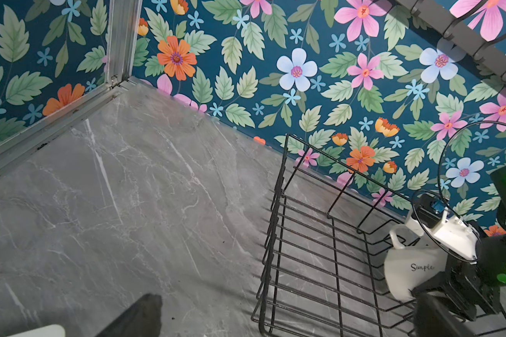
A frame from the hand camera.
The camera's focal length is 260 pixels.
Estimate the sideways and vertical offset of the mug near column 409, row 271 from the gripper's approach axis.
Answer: You'd move 193 millimetres right and 236 millimetres down.
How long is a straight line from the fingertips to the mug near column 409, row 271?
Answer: I'd put it at 378 millimetres.
